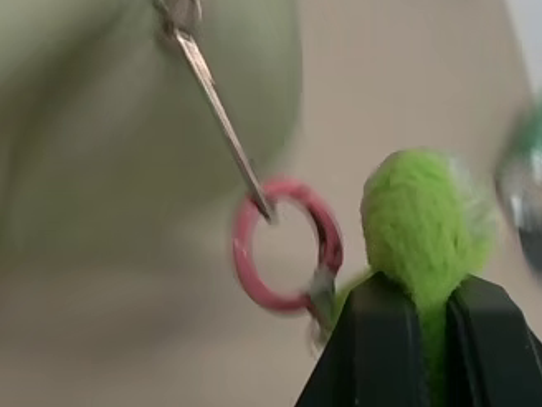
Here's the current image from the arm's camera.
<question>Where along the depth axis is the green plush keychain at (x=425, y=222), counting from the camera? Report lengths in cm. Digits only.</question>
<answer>8.5</answer>
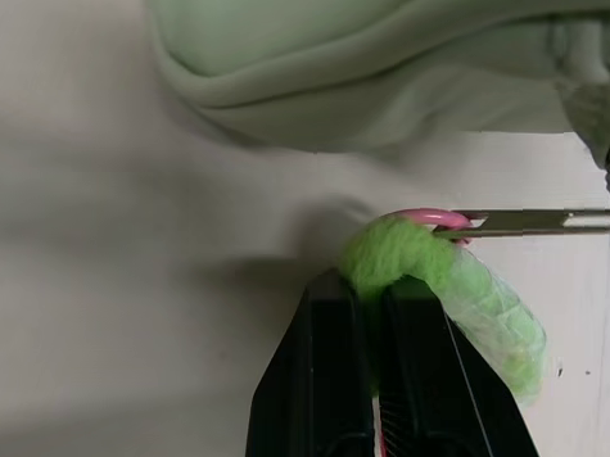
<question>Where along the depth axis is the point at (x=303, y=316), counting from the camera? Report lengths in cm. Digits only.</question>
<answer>7.7</answer>
